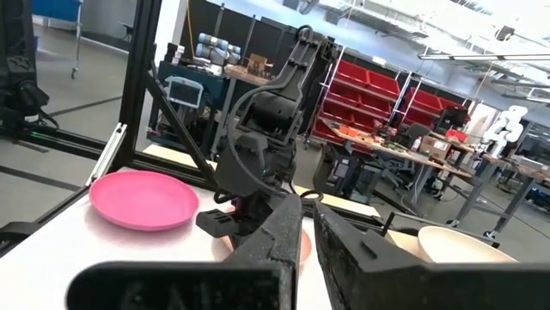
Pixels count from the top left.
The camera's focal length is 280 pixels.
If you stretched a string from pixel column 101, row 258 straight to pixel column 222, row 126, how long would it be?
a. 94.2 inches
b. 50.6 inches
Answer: a
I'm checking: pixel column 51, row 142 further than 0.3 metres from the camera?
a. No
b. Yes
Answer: b
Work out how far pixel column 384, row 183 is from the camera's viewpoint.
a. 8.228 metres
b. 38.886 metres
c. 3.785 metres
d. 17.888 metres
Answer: c
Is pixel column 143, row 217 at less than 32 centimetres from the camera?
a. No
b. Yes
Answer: a
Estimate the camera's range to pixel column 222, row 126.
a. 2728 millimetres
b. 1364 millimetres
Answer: a
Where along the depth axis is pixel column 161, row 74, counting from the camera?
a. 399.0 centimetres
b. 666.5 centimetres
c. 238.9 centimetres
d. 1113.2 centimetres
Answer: c
